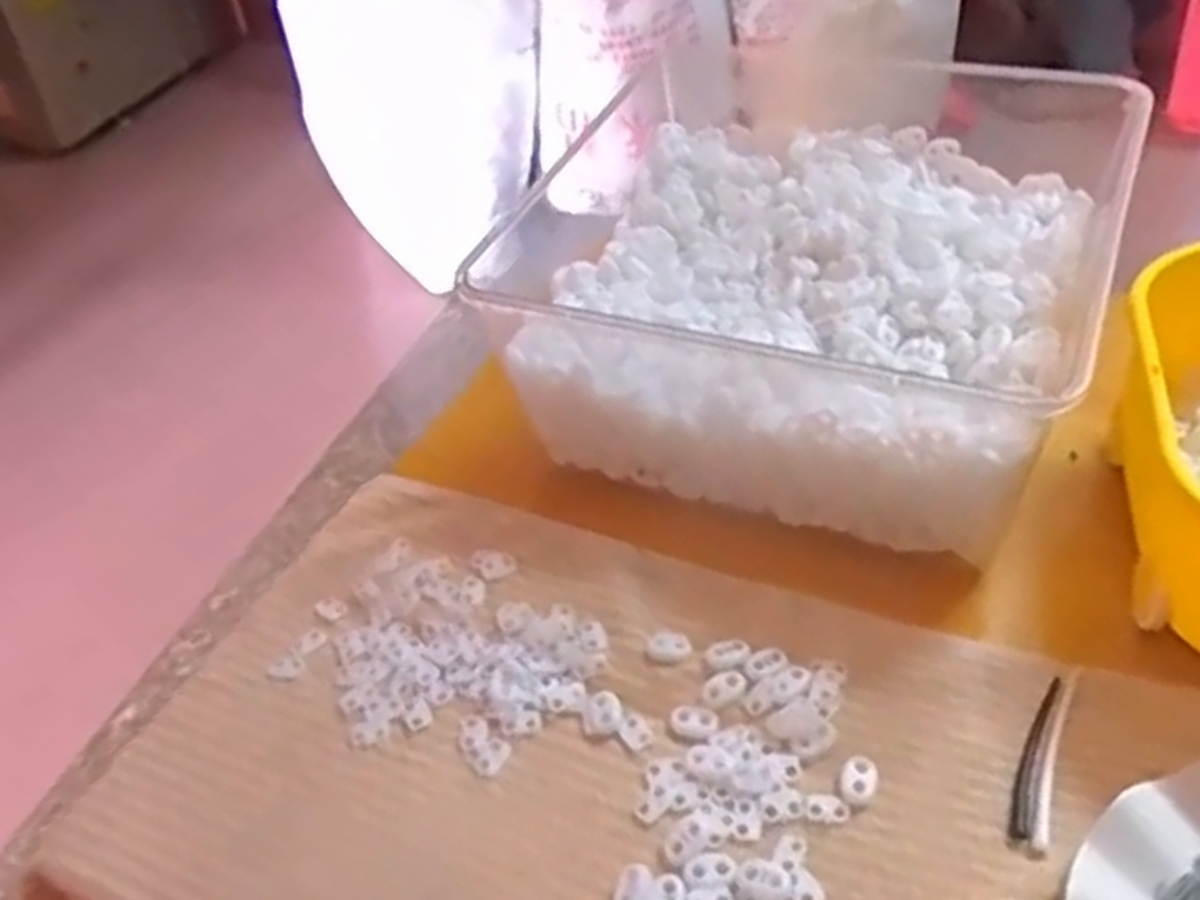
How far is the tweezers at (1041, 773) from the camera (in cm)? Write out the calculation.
Opposite edges: (1067, 670), (1033, 856)
Actual span across the line of sight ≈ 8.2 cm
Span in pixels = sqrt((1067 - 1033)^2 + (856 - 670)^2) = 189 px
Focal length ≈ 1080 px
Depth = focal length * actual span / span in pixels = 1080 * 8.2 / 189 = 46.9 cm
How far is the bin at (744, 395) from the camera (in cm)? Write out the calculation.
Opposite edges: (460, 289), (1109, 289)
Actual span across the line of sight ≈ 36.5 cm
Span in pixels = 1109 - 460 = 649 px
Depth = focal length * actual span / span in pixels = 1080 * 36.5 / 649 = 60.7 cm
